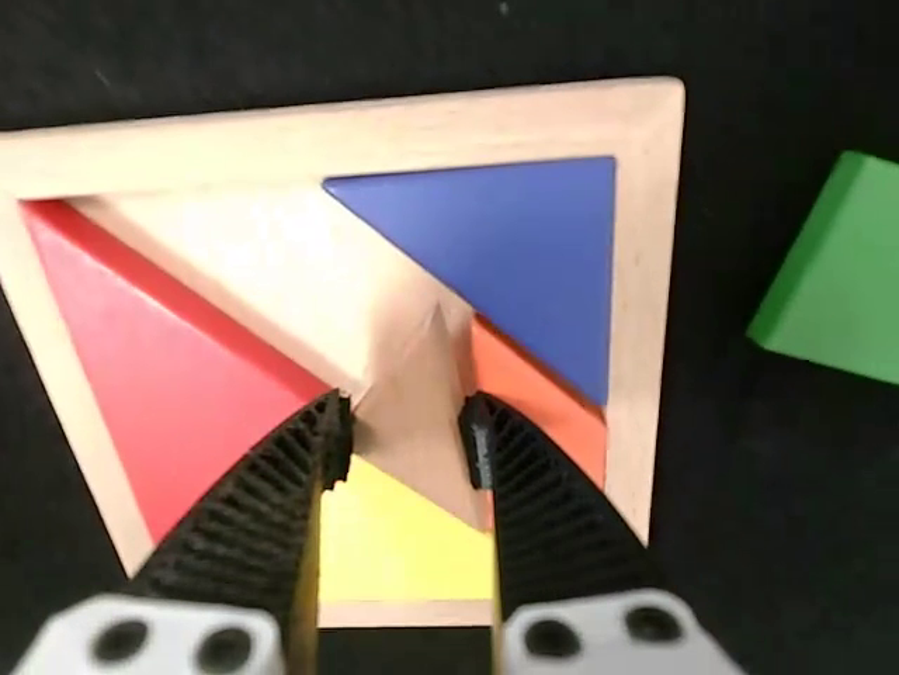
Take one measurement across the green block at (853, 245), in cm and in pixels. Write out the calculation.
Actual size ≈ 3.7 cm
Endpoints: (821, 363), (877, 158)
Size in pixels = √((877 - 821)² + (363 - 158)²) = 213 px
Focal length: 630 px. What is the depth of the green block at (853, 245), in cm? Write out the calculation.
Distance = focal length · actual size / size in pixels = 630 · 3.7 / 213 = 10.9 cm
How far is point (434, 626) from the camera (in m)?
0.166
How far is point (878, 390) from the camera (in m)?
0.131
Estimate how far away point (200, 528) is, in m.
0.091
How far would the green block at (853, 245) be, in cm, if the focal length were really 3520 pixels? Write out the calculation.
Distance = focal length · actual size / size in pixels = 3520 · 3.7 / 213 = 61.1 cm
